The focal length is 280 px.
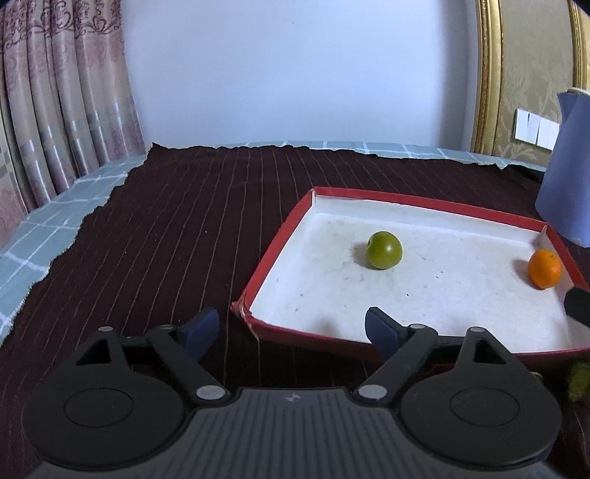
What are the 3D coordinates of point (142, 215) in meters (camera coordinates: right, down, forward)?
(-0.223, -0.044, 0.365)

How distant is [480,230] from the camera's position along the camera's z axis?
0.274 metres

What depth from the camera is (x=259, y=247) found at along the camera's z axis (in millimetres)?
290

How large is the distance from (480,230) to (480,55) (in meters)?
0.567

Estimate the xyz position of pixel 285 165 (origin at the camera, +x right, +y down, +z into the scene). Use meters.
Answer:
(-0.012, -0.140, 0.471)

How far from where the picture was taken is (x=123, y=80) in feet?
2.669

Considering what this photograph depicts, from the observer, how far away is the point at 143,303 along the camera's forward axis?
0.751 ft

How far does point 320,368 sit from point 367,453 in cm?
14.4

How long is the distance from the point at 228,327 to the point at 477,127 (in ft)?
2.517

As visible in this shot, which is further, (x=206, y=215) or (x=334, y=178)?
(x=334, y=178)

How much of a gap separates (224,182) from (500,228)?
1.333ft

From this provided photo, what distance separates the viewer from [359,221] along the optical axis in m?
0.313

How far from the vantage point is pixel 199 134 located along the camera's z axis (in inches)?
36.46

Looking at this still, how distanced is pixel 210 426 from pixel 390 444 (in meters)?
0.037

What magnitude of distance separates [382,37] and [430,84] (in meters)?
0.196

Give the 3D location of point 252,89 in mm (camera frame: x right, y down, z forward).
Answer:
(-131, -505, 788)

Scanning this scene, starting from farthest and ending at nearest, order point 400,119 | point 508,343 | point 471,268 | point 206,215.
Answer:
point 400,119 > point 206,215 > point 471,268 > point 508,343

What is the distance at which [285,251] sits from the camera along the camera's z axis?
25.3cm

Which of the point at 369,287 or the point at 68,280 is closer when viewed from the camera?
the point at 369,287

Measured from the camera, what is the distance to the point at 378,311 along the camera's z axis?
0.129 metres

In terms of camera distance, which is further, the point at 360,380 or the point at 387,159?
the point at 387,159

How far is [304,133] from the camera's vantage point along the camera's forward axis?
0.842 metres

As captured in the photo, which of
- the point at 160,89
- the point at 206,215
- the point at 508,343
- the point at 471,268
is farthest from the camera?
the point at 160,89
